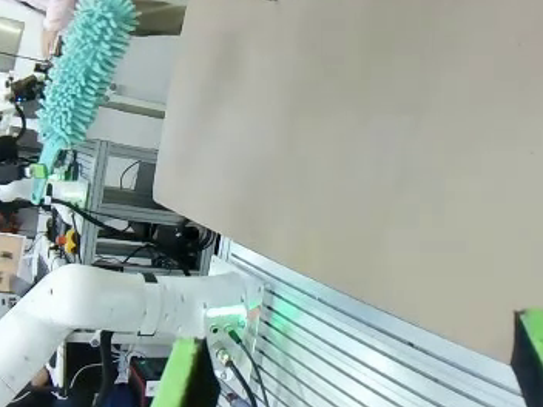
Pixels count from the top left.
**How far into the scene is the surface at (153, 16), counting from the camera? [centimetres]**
245.6 centimetres.

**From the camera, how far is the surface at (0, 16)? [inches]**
197.5 inches.

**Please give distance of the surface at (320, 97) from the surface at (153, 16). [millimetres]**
2007 millimetres.

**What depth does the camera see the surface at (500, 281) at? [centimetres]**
43.7 centimetres.

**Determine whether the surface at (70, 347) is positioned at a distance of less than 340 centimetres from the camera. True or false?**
True.

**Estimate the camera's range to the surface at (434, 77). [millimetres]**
524 millimetres.

